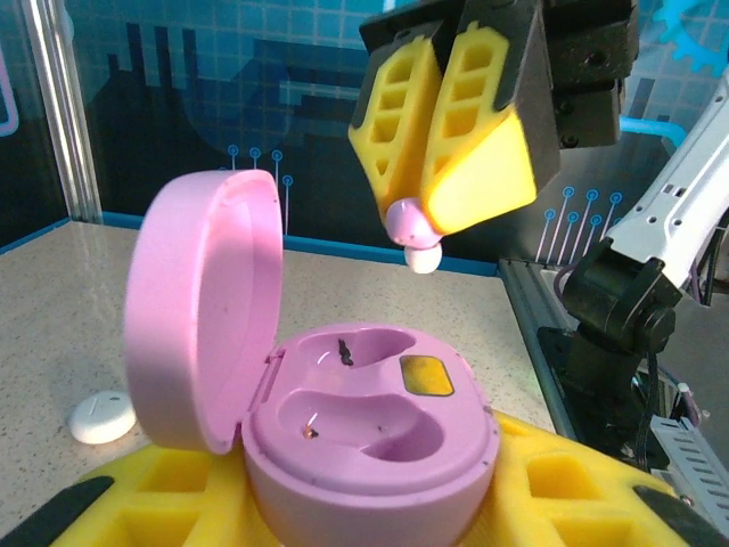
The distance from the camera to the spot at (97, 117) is 28 inches.
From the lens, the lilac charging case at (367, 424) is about 3 inches away.
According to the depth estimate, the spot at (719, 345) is 22 inches from the camera.
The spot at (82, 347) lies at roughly 18 inches from the camera.
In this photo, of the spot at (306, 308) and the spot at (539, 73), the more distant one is the spot at (306, 308).
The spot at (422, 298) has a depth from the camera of 24 inches.
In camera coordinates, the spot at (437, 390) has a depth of 3 inches.
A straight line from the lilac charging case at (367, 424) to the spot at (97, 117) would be 33 inches long.
